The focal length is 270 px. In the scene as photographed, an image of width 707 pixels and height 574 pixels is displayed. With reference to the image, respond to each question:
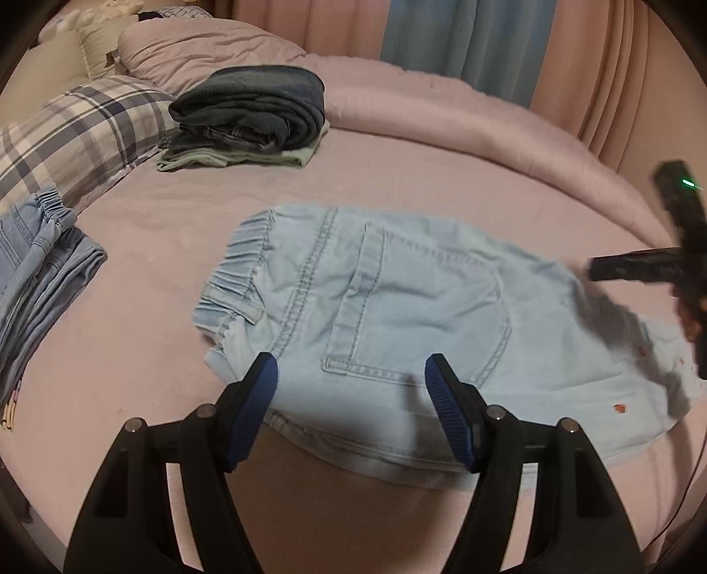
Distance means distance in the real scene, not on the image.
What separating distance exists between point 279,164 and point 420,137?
0.27 meters

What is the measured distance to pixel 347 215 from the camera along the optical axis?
0.544ft

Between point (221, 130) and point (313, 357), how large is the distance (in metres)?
0.29

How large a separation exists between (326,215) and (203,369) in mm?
118

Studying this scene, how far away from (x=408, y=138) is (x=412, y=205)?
0.24 m

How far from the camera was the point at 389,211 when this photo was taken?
262mm

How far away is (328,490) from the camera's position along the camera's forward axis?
100mm

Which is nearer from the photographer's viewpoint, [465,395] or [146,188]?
[465,395]

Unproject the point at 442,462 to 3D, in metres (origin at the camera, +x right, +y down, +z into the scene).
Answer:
(0.041, 0.079, 0.102)

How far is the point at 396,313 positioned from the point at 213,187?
246 millimetres

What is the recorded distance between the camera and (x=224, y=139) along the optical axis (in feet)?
0.85

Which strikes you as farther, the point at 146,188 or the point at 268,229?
the point at 146,188

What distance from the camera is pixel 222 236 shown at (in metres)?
0.20

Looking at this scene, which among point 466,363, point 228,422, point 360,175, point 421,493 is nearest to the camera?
point 228,422

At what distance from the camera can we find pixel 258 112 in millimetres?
252

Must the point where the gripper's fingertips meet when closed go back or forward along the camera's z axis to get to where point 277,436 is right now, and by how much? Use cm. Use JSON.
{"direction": "back", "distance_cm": 2.1}

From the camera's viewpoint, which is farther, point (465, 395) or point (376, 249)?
point (376, 249)

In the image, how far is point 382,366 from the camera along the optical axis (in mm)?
123

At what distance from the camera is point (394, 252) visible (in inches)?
6.33

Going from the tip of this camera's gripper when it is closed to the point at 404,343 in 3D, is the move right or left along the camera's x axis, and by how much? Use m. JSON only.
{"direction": "right", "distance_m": 0.026}

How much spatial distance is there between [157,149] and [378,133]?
0.38m

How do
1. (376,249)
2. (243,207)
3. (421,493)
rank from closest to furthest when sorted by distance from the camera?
(421,493)
(376,249)
(243,207)

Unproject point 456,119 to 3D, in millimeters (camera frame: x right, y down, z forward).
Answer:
(190, -313, 401)

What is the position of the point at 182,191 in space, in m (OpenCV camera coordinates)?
(-0.192, -0.111, 0.248)

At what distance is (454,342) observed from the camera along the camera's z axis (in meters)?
0.14

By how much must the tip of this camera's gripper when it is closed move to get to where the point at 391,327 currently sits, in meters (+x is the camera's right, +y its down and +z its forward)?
(0.020, -0.016, 0.005)

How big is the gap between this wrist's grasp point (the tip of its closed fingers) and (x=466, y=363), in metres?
0.06
